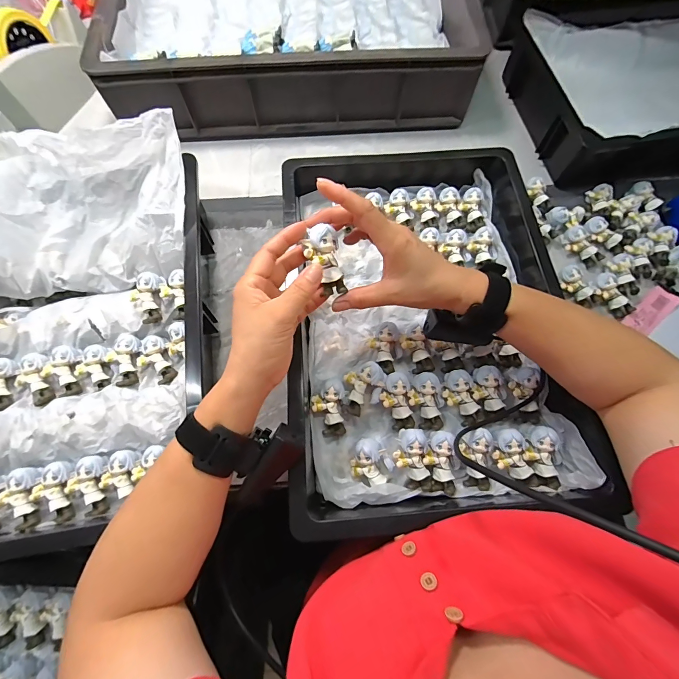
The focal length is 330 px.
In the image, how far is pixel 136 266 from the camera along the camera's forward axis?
40.1cm

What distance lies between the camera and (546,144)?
484mm

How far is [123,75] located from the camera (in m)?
0.453

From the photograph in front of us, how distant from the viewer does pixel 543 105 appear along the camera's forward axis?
485 mm

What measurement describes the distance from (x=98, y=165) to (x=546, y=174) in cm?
60.0

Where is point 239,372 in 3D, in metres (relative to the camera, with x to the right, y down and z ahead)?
(-0.073, 0.024, 0.245)

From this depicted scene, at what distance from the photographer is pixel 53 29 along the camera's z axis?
52.6 centimetres

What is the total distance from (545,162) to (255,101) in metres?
0.446

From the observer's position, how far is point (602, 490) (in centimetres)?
29.5

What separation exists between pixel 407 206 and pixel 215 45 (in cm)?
41.2

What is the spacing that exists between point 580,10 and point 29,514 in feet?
3.137

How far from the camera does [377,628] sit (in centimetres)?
21.9

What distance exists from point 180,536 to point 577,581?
0.836 ft

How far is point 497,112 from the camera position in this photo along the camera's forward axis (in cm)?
54.7

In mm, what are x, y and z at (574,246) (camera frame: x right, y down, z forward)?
(311, -123, 443)

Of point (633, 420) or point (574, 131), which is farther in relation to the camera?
point (574, 131)

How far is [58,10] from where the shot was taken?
516 millimetres

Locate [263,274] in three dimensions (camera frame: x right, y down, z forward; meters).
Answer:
(-0.062, -0.053, 0.272)

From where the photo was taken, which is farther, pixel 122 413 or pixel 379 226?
pixel 122 413

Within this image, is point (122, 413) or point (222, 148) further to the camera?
point (222, 148)

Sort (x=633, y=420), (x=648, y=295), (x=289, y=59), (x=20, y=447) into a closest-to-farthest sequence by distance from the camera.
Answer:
(x=633, y=420) → (x=20, y=447) → (x=648, y=295) → (x=289, y=59)

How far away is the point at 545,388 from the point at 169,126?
0.507 m

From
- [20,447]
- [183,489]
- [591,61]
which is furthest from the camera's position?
[591,61]
